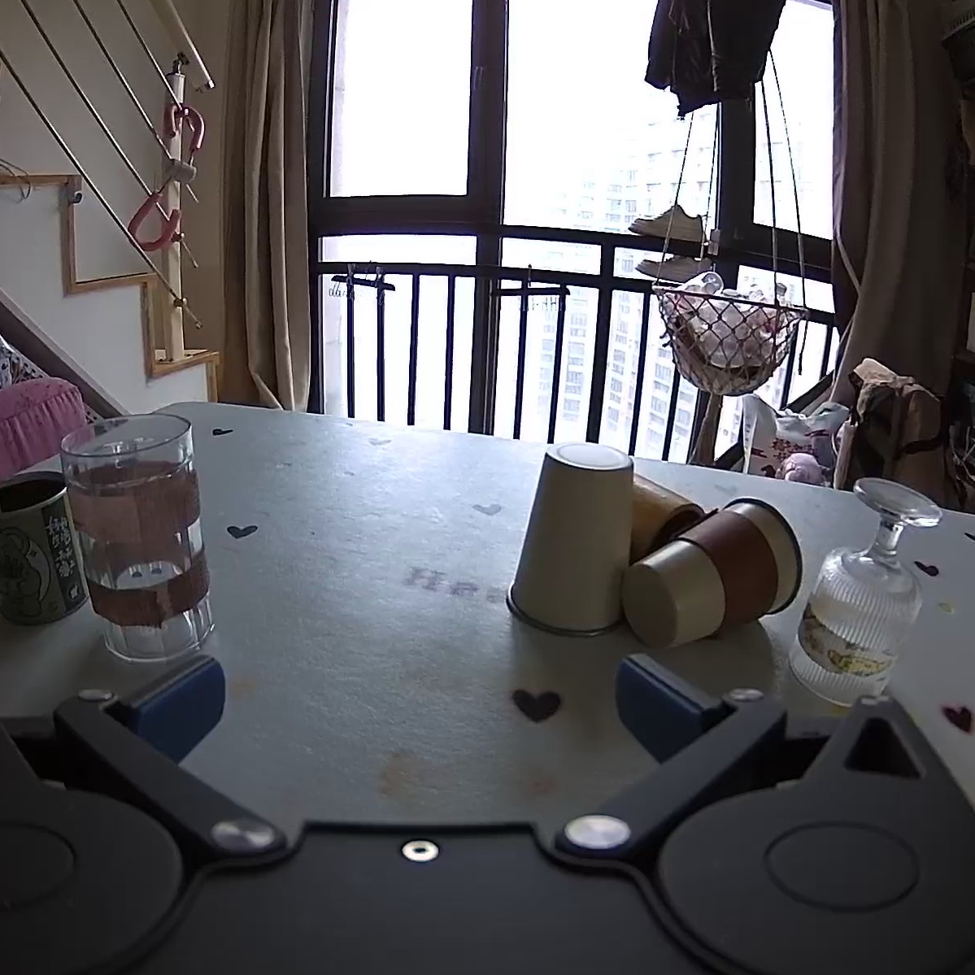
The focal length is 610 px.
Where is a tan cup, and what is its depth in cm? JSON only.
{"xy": [572, 564], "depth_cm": 34.9}
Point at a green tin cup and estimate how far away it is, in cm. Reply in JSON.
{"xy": [21, 516], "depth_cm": 30.7}
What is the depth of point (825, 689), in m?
0.287
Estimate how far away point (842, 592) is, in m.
0.279
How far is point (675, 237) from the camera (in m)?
1.703
